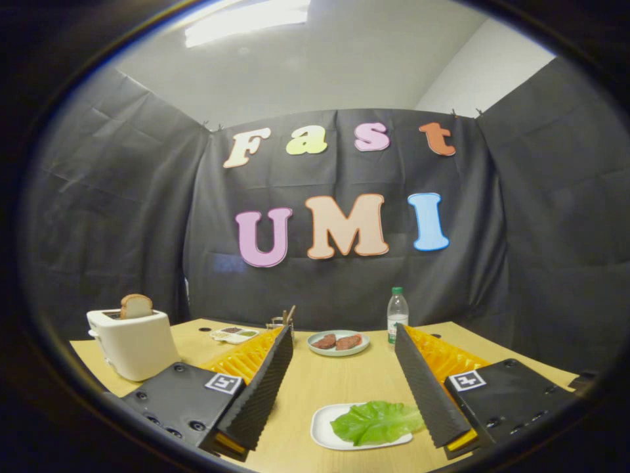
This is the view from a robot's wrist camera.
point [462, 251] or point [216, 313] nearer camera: point [462, 251]
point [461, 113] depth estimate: 109 centimetres
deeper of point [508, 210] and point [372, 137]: point [372, 137]
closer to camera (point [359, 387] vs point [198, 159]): point [359, 387]
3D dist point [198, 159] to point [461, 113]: 192 centimetres
